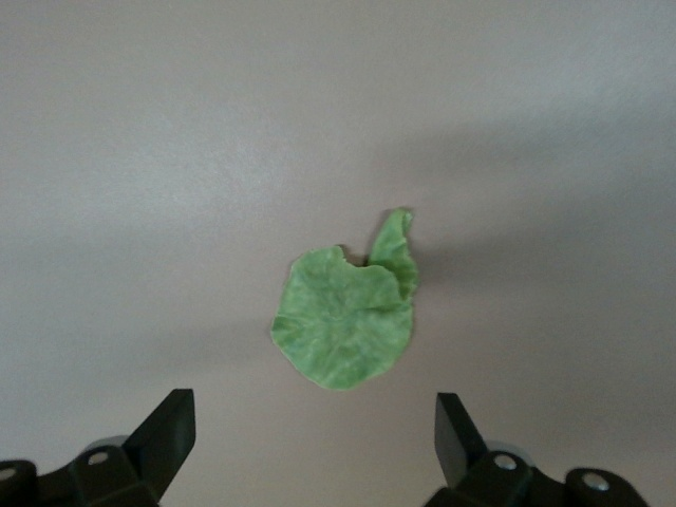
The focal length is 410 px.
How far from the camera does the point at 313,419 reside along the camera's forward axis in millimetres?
342

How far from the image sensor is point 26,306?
12.97 inches

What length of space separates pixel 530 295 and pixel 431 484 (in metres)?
0.18

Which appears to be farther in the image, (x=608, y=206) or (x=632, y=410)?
(x=632, y=410)

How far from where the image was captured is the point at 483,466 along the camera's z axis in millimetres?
103

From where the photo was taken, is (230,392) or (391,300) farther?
(230,392)

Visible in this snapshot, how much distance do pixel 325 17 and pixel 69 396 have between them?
36.5 cm

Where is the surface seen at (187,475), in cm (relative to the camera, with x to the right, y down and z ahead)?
(-13.6, 19.3, 36.0)

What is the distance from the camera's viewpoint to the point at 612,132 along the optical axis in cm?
28.2

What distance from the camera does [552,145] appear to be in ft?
0.94

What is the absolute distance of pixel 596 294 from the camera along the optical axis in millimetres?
308

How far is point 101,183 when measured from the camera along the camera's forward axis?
0.30 m

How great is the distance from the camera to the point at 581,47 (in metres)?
0.27

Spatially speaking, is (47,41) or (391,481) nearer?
(47,41)

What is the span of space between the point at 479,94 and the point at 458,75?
1.9 cm

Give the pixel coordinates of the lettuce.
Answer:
(344, 322)

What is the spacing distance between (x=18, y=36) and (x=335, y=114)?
8.92 inches

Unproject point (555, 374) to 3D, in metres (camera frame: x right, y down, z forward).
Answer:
(0.170, 0.093, 0.324)
